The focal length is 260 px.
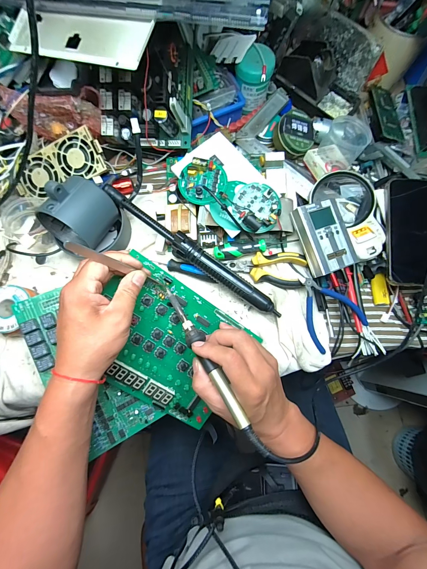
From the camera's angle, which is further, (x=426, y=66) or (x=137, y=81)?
(x=426, y=66)

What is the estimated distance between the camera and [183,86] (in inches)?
15.28

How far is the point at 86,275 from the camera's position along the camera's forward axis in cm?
25.1

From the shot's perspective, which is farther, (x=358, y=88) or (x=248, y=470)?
(x=358, y=88)

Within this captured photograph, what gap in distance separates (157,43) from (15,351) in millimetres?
459

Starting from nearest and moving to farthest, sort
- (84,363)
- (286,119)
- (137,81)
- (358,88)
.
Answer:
(84,363) < (137,81) < (286,119) < (358,88)

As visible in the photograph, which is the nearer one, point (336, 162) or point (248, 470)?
point (248, 470)

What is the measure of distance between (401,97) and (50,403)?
68.7 centimetres

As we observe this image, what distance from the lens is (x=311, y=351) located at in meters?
0.376

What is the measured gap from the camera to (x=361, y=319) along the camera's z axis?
1.244 ft

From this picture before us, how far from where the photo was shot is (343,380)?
906mm

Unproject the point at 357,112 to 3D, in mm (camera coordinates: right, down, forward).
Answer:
(262, -314, 490)

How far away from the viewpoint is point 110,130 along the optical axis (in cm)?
38.3

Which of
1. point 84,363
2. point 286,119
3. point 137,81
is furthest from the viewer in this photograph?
point 286,119

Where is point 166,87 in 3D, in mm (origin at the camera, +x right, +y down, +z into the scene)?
(-65, -266, 364)

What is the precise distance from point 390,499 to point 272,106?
584mm

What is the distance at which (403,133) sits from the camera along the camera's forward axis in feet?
1.470

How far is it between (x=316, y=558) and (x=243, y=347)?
25.8 cm

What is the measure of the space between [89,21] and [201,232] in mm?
265

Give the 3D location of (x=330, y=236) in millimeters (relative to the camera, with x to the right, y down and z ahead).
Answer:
(166, -67, 377)

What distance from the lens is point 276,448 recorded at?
289mm

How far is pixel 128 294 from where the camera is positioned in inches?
10.93

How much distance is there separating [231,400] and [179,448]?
276 millimetres
